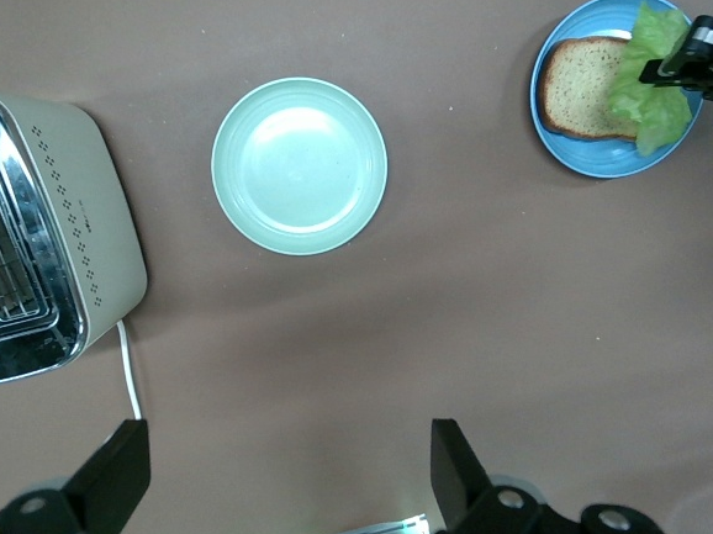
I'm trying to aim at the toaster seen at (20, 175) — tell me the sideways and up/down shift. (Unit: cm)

Jog 23.2 cm left and 10.1 cm up.

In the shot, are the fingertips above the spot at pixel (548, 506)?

Yes.

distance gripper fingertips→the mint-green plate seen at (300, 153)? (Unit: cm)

Close to 42.6 cm.

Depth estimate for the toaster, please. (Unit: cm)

The toaster sits about 38.0 cm away.

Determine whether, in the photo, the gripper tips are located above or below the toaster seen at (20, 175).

In the photo, the gripper tips are below the toaster seen at (20, 175).

